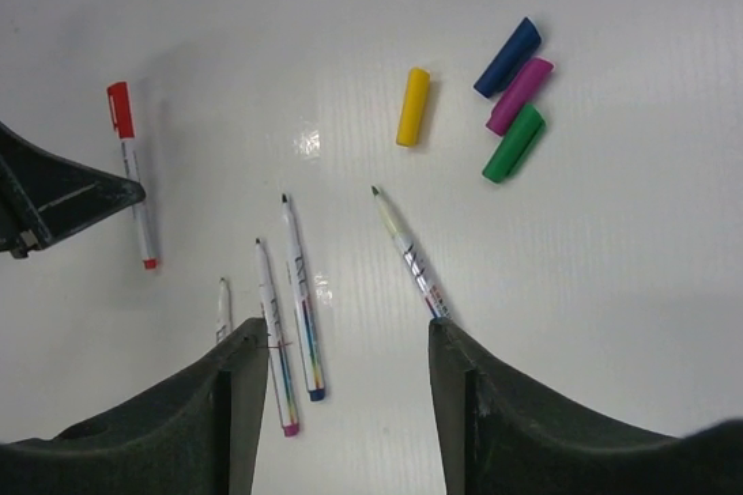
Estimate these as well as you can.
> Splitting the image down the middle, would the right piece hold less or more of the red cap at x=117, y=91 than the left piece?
less
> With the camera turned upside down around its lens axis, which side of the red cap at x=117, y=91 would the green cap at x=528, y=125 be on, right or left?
left
